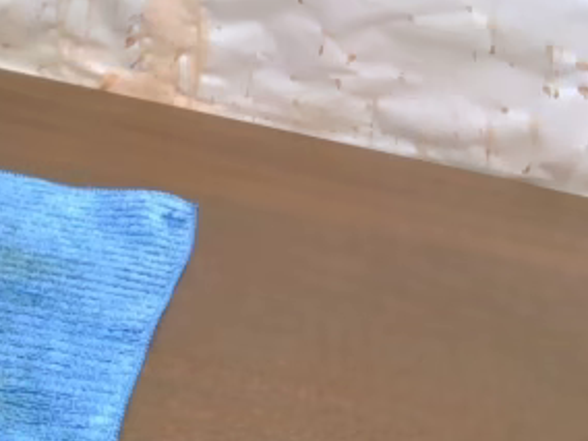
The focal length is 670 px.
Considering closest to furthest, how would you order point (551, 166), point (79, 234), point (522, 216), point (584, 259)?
1. point (79, 234)
2. point (584, 259)
3. point (522, 216)
4. point (551, 166)

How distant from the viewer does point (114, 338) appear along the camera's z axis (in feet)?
1.128

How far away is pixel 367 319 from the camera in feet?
1.342

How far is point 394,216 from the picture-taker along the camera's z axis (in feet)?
1.734

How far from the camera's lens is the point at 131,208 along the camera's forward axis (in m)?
0.444

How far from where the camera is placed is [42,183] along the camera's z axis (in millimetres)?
452

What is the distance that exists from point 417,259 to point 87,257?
0.226 m

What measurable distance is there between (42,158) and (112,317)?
187 mm

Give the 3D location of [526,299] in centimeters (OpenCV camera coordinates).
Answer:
(16.1, 5.4, 46.9)

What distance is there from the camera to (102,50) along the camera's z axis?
1.970ft

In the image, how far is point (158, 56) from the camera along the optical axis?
0.602 m

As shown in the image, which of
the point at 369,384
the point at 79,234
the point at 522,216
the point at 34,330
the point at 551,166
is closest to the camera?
the point at 34,330

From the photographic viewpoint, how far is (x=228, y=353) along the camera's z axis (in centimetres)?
35.9

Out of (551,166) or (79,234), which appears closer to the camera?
(79,234)

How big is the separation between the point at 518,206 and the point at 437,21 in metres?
0.174

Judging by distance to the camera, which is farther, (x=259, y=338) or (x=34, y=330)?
(x=259, y=338)

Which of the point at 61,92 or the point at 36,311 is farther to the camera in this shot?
the point at 61,92

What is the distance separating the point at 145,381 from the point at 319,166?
29.2 cm

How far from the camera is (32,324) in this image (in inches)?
13.39

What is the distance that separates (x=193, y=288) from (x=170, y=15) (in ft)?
0.960

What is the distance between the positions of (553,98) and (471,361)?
1.016 feet

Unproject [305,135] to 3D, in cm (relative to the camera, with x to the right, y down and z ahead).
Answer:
(1.0, -7.9, 62.4)

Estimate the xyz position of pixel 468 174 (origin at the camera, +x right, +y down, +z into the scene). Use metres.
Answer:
(0.162, -0.042, 0.626)
